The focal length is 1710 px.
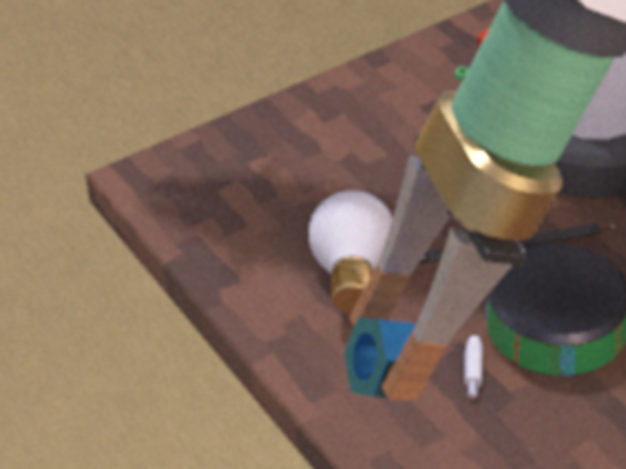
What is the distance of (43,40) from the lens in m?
2.634

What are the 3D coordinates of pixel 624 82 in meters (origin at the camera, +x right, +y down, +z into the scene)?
(0.200, -0.098, 1.103)

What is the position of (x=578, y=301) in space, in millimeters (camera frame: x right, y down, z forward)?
(157, 40, 1022)

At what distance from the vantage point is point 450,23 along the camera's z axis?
1289 millimetres

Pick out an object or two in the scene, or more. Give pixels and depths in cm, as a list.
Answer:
- bulb (348,242): 105.4 cm
- can (560,310): 101.8 cm

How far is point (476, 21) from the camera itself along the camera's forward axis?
4.232ft

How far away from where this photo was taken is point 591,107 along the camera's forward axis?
1113mm

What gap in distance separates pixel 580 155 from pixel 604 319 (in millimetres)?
147

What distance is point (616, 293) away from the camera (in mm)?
1027

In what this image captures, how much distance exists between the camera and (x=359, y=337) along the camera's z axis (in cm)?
87.4

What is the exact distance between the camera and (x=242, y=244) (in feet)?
3.674

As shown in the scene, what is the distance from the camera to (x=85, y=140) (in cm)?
245.2
